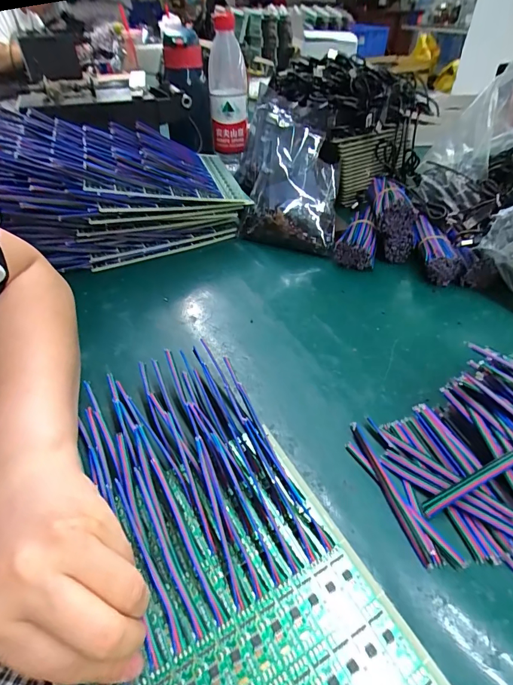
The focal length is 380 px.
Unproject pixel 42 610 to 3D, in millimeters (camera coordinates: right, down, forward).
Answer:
(-86, 108, 154)

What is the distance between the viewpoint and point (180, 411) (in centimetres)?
29.8

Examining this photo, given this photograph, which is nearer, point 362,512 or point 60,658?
point 60,658

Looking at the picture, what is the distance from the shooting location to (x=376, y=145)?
55.8cm

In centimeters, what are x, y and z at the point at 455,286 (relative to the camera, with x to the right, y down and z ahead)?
(23.0, -6.4, 43.6)

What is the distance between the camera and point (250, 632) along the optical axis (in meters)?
0.20

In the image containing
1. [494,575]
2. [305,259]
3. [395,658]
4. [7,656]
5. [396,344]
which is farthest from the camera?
[305,259]

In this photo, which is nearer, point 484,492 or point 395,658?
point 395,658

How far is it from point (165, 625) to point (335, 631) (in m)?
0.09

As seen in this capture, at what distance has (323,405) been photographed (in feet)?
1.02

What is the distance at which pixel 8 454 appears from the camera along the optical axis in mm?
212

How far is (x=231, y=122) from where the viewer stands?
0.62m

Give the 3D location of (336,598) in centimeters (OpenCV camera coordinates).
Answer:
(4.5, 14.2, 21.1)

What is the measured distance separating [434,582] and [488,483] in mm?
69

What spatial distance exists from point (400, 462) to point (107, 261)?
39.4 centimetres

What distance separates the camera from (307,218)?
47.7 cm

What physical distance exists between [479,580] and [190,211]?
1.465 feet

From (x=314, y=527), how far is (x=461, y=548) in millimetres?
89

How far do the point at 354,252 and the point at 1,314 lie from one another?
360 mm

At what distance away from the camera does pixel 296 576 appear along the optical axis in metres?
0.22

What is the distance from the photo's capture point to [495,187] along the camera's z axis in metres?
0.44

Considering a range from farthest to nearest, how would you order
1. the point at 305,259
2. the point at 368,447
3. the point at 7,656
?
the point at 305,259 > the point at 368,447 > the point at 7,656

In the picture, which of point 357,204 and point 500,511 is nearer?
point 500,511
